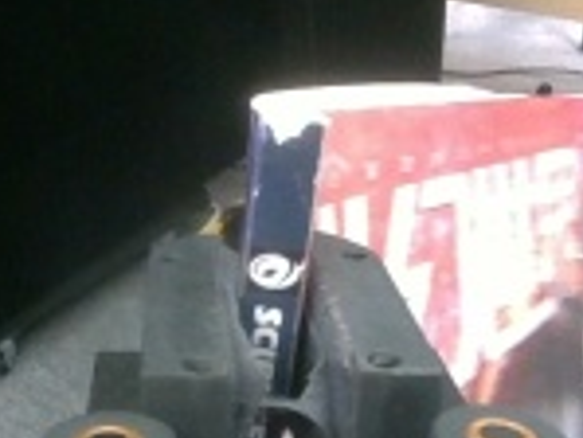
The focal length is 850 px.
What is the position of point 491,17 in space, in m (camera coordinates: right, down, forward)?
(0.563, -0.578, 2.566)

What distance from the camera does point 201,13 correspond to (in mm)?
1436

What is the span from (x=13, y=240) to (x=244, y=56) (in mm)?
543

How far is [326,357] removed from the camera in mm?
87

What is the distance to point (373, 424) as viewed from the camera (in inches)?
3.04

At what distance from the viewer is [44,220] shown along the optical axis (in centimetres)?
132.9

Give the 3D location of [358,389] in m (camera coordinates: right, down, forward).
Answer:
(0.006, 0.015, 0.077)

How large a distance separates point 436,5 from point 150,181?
55.2 cm

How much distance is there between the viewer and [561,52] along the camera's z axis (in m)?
2.326

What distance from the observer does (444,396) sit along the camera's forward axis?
7.8cm

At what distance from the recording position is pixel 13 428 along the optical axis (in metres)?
1.285

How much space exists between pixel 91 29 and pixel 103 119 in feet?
0.496

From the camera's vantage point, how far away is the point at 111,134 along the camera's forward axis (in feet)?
4.508

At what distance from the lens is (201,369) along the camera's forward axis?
77 mm

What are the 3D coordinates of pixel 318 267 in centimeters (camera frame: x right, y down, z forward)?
(0.3, 0.6, 9.7)

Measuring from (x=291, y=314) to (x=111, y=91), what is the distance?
4.254 feet
